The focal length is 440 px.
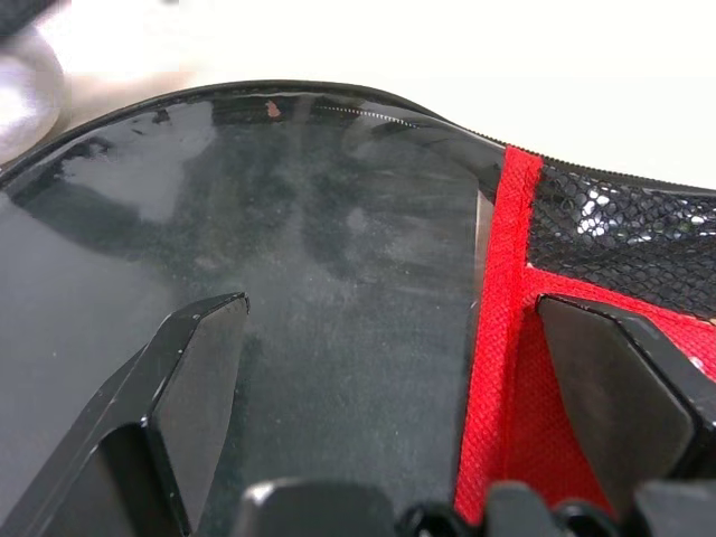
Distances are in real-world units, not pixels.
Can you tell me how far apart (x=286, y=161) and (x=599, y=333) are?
107mm

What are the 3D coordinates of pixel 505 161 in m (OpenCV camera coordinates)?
(0.041, -0.031, 0.123)

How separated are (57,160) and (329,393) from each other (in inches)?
5.21

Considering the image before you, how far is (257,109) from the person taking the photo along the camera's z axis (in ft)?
0.512

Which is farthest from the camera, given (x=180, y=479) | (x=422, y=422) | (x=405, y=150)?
(x=405, y=150)

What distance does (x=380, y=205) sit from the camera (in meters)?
0.134

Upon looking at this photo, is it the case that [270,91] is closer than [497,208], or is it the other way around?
[497,208]

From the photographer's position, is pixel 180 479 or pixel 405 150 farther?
pixel 405 150

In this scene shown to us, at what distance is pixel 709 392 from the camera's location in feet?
0.199

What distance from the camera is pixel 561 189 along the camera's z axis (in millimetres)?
117

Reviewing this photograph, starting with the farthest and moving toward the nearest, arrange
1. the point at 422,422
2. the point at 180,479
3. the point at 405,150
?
the point at 405,150 → the point at 422,422 → the point at 180,479

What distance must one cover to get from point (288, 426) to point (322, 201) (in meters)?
0.069

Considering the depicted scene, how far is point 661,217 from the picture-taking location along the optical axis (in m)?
0.109

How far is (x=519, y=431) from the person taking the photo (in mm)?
92

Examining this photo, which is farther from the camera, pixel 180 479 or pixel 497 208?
pixel 497 208

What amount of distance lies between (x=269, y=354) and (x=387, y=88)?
12.7 centimetres

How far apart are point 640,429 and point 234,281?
0.101 metres

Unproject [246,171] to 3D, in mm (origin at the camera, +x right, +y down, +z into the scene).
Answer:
(-37, -33, 147)

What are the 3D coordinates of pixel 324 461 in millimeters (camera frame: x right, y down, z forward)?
(-7, 40, 92)

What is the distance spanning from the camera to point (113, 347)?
0.116m

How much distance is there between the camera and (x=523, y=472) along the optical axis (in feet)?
0.283

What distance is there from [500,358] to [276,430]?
52 millimetres

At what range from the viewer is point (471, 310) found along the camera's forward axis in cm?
10.6
